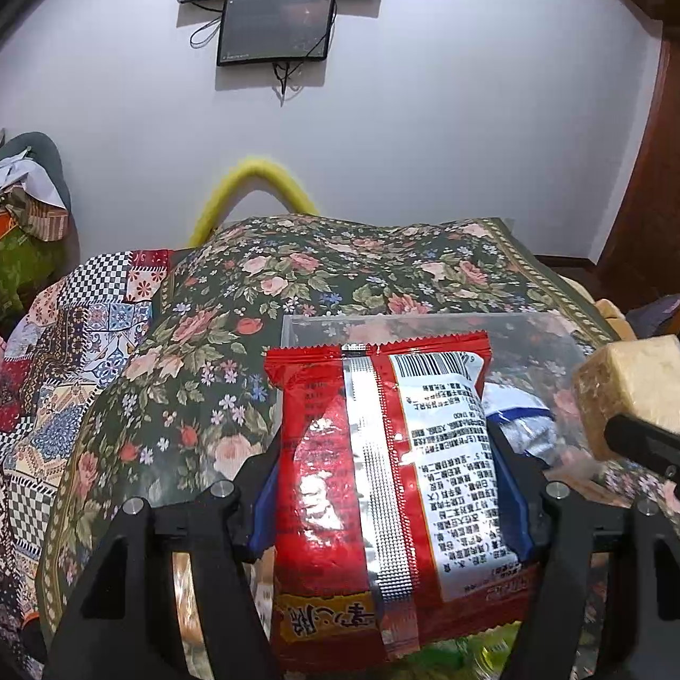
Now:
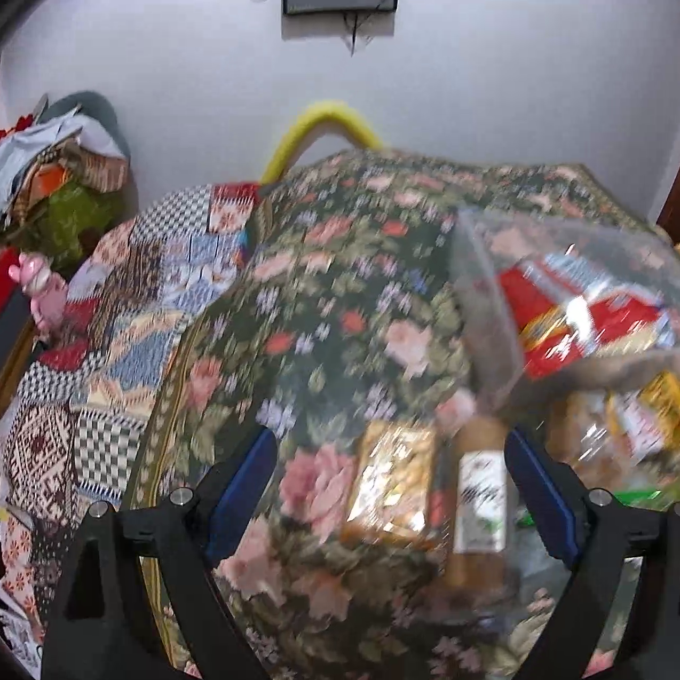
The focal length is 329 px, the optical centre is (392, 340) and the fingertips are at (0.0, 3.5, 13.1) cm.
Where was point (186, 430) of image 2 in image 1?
[74, 516]
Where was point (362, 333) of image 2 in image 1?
[195, 447]
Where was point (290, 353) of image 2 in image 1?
[135, 464]
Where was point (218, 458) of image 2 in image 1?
[94, 546]
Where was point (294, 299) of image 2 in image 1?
[144, 408]
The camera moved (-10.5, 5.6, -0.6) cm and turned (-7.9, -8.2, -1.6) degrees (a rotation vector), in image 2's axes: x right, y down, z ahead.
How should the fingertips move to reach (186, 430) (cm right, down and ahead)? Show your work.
Match in image 1: (74, 516)
Lens distortion: too large to triangulate
Depth by eye ~ 22.6 cm
Right of the camera ~ -17.1 cm
Down from the camera ~ 7.4 cm
Offset = (right, down, depth) - fingertips = (-17.1, 7.4, 22.6) - (0.0, 3.5, 13.1) = (-17.1, 3.9, 9.5) cm
Between the fingers? no
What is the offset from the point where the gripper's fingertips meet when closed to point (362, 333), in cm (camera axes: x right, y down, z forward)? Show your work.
Match in image 1: (195, 447)
Lens distortion: too large to triangulate
Depth by eye ~ 26.0 cm
Right of the camera = (x - centre x) * depth / focal length = (362 - 392) * 26.0 / 329 = -2.4 cm
Down from the camera = (y - centre y) * depth / focal length = (333 - 340) * 26.0 / 329 = -0.6 cm
Offset = (right, down, depth) - fingertips = (-2.4, -0.6, 26.0) - (0.0, 3.5, 13.1) = (-2.4, -4.1, 12.9) cm
Between the fingers? no
